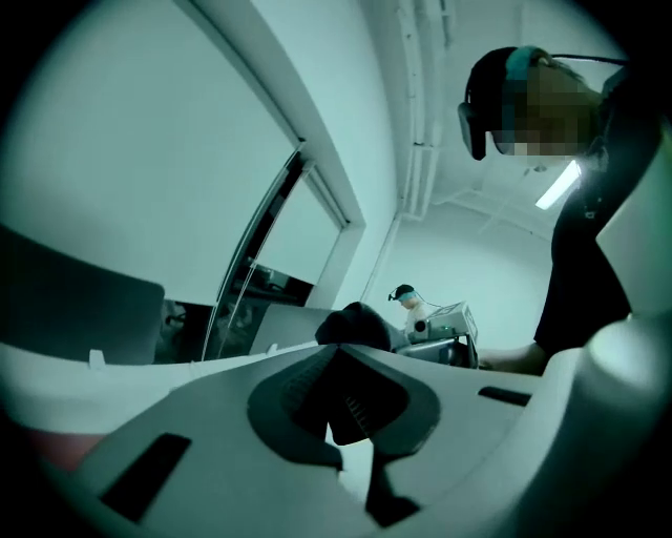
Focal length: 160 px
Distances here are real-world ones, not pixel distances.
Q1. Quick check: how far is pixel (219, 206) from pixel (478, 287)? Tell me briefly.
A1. About 123.0 in, straight-line.

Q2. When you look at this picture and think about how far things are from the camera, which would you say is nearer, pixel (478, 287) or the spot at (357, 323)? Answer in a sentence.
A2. The closer one is the spot at (357, 323).

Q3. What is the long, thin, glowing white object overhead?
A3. It is a ceiling light.

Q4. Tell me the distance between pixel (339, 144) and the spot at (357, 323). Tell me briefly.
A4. Around 32.4 in, point to point.

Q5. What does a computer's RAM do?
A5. RAM temporarily holds the data and programs the computer is currently using.

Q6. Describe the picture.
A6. A fisheye view from a gripper shows a pale room with a window, pipes along the ceiling, and two people wearing headgear, one close by on the right and one in the background.

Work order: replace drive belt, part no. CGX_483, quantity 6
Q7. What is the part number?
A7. The part number is CGX_483.

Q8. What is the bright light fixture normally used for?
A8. It is used to light up the room.

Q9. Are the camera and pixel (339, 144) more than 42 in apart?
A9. No.

